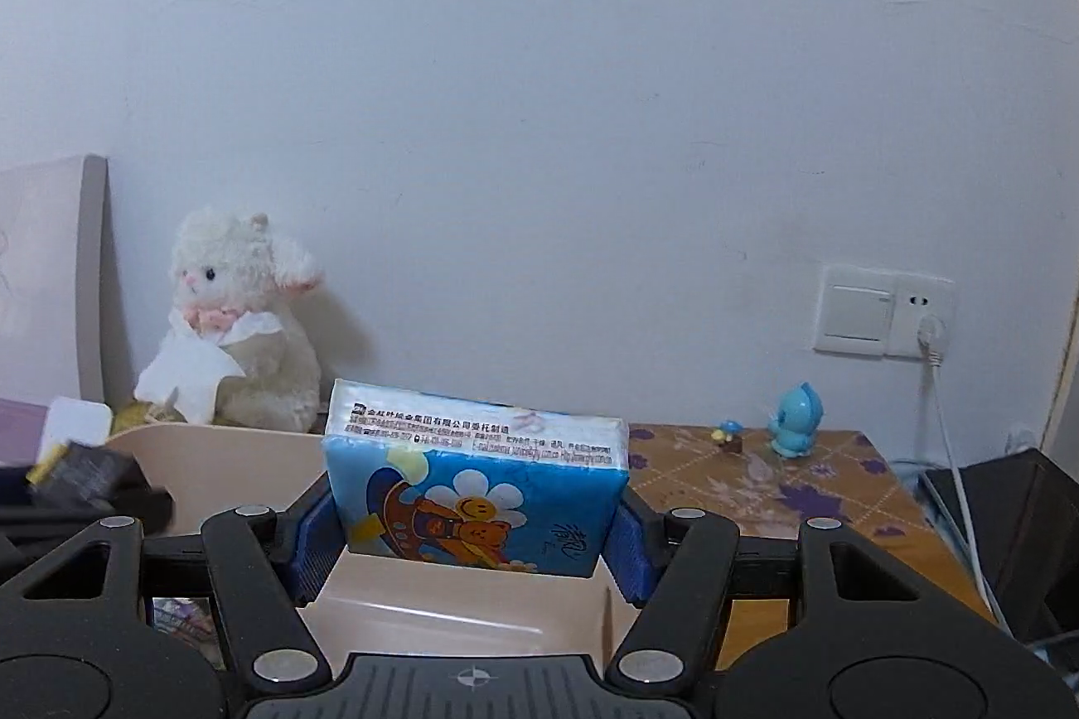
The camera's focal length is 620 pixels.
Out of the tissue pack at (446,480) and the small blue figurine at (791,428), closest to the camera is the tissue pack.
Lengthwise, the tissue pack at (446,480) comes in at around 5 centimeters.
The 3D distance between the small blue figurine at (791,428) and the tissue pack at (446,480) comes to 52 centimeters.
